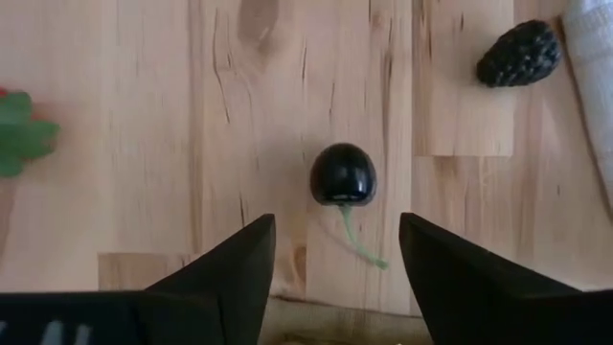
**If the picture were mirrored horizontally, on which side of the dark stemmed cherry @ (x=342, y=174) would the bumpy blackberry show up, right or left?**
left

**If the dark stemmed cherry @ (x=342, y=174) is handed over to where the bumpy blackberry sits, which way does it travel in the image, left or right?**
right

